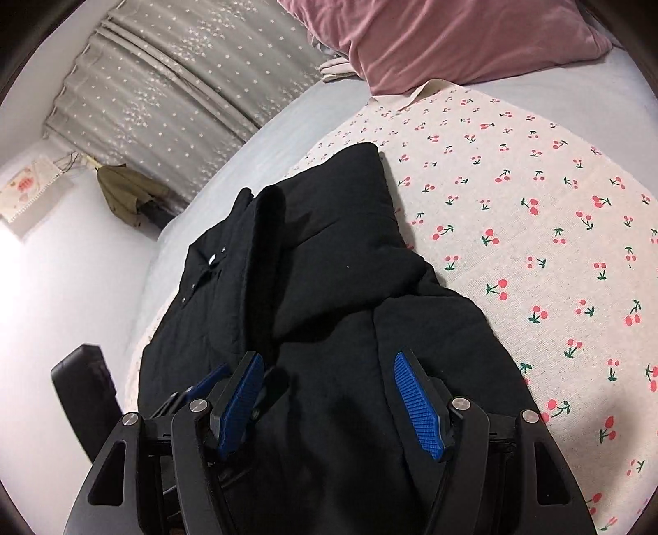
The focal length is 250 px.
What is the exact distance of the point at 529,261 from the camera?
0.14 metres

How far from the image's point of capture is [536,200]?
147mm

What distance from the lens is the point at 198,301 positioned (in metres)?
0.39

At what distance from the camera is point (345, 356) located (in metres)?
0.17

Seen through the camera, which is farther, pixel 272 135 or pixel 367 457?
pixel 272 135

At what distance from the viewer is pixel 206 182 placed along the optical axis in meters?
2.00

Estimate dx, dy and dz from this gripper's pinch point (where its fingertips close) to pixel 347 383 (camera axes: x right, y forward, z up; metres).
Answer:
(0.011, 0.026, -0.026)

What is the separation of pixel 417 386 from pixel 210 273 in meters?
0.41

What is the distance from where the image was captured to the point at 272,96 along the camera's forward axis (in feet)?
5.42

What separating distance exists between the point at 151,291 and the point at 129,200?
1.32m

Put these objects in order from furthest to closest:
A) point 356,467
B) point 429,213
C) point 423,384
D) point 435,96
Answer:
point 435,96 → point 429,213 → point 356,467 → point 423,384

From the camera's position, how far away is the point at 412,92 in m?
0.31

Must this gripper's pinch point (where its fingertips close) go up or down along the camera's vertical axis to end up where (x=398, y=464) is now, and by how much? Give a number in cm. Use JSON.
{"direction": "down", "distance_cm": 6.4}

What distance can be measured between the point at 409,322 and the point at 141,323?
1046mm

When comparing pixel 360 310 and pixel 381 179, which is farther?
pixel 381 179

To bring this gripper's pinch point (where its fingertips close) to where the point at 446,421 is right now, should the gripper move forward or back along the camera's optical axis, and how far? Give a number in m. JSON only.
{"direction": "back", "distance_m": 0.062}

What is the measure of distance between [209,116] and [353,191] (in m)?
2.19

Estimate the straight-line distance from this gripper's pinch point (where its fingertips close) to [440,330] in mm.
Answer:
67

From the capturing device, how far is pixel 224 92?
1.50 metres

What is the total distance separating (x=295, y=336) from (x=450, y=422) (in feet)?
0.47

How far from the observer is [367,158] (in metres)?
0.26

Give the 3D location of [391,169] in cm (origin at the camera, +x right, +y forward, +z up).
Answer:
(7.6, 27.9, 14.3)

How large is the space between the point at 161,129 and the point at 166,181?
1.718 ft

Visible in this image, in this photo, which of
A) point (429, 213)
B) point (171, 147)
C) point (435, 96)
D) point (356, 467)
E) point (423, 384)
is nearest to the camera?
point (423, 384)

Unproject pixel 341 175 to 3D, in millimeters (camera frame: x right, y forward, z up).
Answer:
(13, 252, 118)

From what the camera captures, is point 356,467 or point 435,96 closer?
point 356,467

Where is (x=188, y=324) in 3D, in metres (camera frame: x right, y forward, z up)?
(-0.240, 0.379, -0.063)
